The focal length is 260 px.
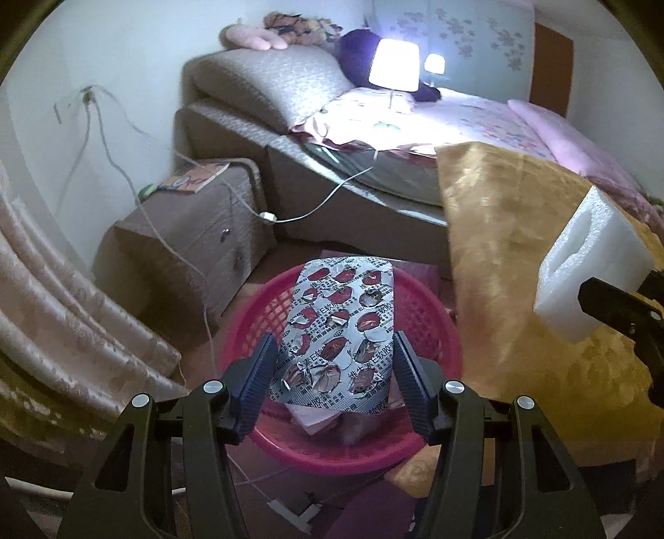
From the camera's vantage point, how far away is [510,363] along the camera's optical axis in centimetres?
12.8

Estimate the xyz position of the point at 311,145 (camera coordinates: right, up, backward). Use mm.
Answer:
(-70, 454, -808)

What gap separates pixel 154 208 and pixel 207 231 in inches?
8.74

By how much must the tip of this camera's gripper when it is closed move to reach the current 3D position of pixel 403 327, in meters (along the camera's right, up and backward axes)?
(0.080, -0.023, -0.146)

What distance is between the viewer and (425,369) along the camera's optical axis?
0.087 m

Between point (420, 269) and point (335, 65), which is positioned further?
point (335, 65)

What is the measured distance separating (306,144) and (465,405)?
91.1 centimetres

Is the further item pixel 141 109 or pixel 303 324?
pixel 141 109

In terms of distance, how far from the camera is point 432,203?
2.556 ft

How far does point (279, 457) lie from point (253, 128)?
37.73 inches

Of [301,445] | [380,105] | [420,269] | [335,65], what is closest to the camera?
[301,445]

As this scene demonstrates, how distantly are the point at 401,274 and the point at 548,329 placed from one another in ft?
0.500

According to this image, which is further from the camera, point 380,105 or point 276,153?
point 380,105

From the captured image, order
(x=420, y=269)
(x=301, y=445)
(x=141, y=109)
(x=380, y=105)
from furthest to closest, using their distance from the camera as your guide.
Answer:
(x=380, y=105) → (x=141, y=109) → (x=420, y=269) → (x=301, y=445)

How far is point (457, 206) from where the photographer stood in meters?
0.286

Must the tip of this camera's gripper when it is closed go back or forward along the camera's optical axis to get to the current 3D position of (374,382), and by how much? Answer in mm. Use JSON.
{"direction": "back", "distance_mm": 27}

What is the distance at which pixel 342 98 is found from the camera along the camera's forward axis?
1.017m

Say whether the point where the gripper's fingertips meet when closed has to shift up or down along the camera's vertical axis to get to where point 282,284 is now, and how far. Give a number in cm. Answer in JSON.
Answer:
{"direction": "up", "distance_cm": 2.6}

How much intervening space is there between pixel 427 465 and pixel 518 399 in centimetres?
10.4

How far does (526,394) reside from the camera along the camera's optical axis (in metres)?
0.114

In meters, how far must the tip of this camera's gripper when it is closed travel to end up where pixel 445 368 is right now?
0.124

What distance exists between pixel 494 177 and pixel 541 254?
0.142 meters

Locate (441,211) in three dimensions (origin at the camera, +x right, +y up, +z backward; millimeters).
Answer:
(369, 218, -788)

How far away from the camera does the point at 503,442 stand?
54mm

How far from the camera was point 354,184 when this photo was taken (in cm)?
81.4

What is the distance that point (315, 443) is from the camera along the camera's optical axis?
0.780 ft

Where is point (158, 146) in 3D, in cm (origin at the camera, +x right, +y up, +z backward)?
(-67.1, 50.3, -72.7)
